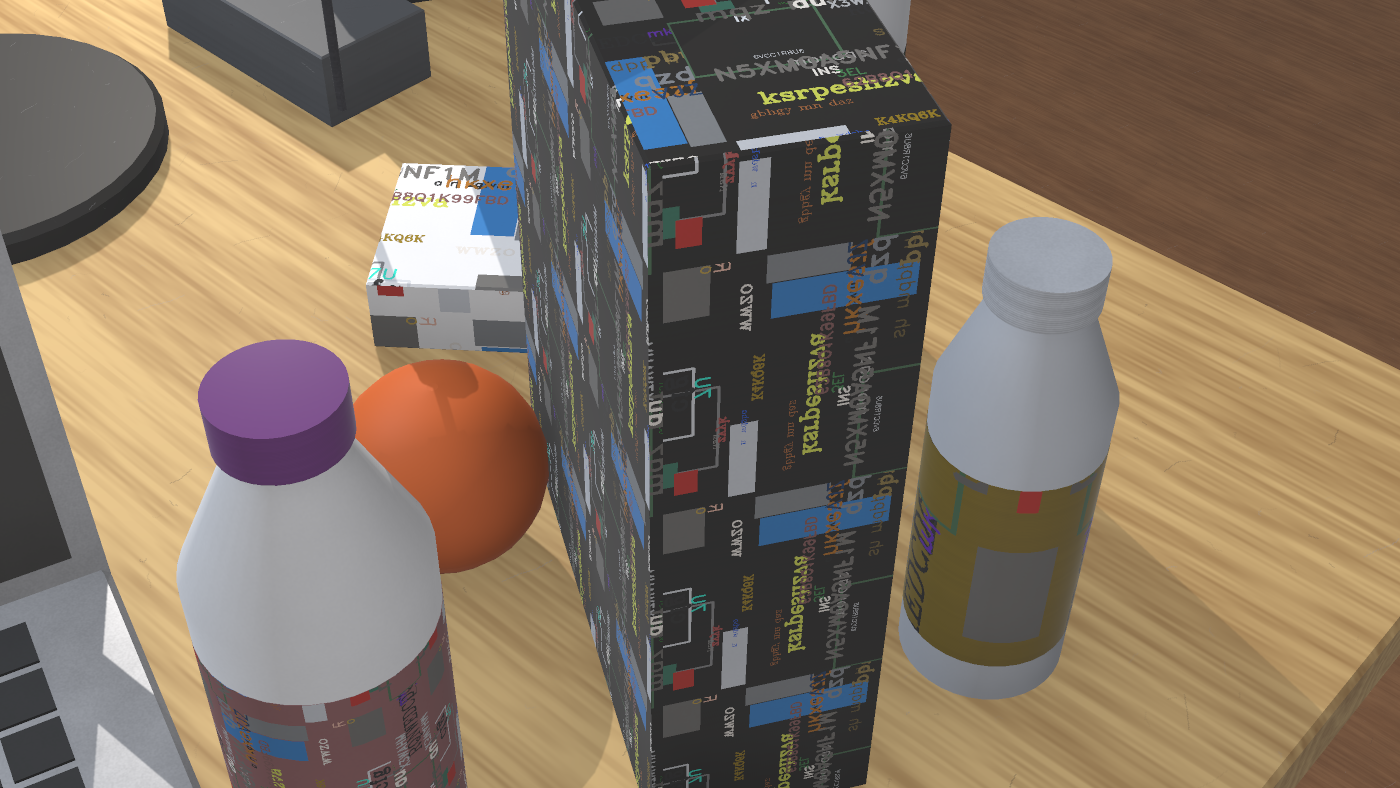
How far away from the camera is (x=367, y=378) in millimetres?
607

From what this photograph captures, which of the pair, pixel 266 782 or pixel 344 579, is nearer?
pixel 344 579

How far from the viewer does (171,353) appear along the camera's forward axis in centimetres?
61.5

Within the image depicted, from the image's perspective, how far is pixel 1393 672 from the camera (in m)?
1.622

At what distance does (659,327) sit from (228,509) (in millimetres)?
97

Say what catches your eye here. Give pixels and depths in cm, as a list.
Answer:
- bottle (1011, 466): 44.6 cm

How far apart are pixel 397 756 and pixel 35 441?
160mm

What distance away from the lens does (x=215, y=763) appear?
489mm

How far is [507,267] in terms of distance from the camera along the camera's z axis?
0.607 meters

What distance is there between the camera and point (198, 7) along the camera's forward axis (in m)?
0.745

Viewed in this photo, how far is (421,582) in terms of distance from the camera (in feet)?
1.262

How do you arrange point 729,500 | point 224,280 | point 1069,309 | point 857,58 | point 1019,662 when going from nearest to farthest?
point 857,58 < point 729,500 < point 1069,309 < point 1019,662 < point 224,280

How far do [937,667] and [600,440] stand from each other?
132 mm

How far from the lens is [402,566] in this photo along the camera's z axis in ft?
1.246

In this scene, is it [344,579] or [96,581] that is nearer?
[344,579]

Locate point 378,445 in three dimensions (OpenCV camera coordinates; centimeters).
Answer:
(-9.1, 1.5, 50.2)

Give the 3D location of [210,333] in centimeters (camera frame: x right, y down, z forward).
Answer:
(-17.2, -2.1, 62.3)

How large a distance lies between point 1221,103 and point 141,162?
1.893 metres
